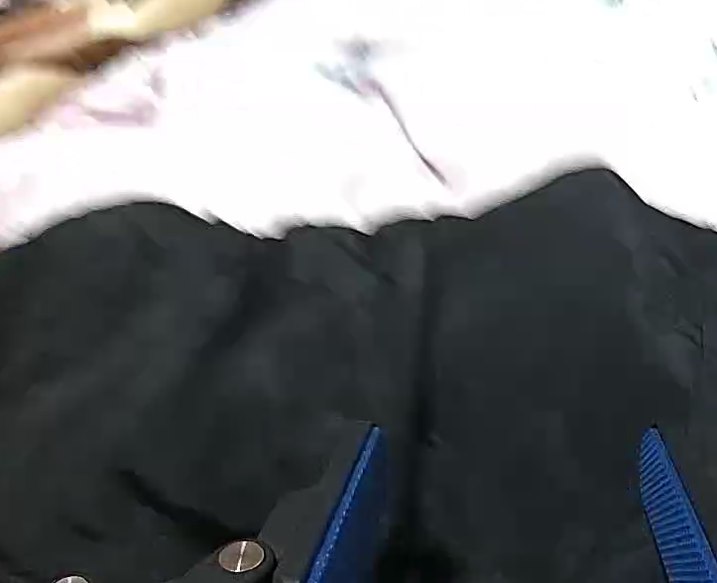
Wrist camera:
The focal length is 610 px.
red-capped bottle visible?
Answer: No
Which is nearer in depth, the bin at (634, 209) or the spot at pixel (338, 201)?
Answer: Not in the image
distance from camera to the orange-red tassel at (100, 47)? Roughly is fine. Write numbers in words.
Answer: Can't see any orange-red tassel
Where in the image can you see a black garment?
Answer: (435, 371)
Work out how far the spot at pixel (85, 71) is from the camera's viewpoint. Roughly is fine. Write numbers in words.
Answer: Seven hundred thirty-eight millimetres
